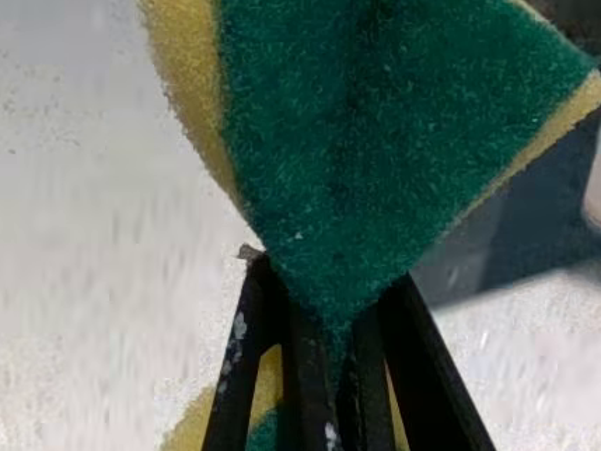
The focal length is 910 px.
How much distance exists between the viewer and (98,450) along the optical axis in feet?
1.067

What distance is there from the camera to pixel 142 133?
408mm

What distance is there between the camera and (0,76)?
1.408 feet

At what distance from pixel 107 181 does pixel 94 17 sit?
4.02 inches

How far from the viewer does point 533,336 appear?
344 mm

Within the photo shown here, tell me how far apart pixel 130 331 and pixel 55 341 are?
30 millimetres

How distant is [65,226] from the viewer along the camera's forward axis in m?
0.380

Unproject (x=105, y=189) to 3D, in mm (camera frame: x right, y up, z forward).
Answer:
(-84, 15, 391)

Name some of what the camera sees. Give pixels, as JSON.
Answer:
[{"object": "green-and-yellow sponge", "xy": [371, 91]}]

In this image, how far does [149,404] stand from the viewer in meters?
0.335

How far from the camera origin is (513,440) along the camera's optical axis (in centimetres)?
32.2

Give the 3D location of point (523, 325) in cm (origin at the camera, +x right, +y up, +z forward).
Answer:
(8.3, -3.8, 34.7)

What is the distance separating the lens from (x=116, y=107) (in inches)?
16.43

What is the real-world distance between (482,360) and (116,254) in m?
0.151
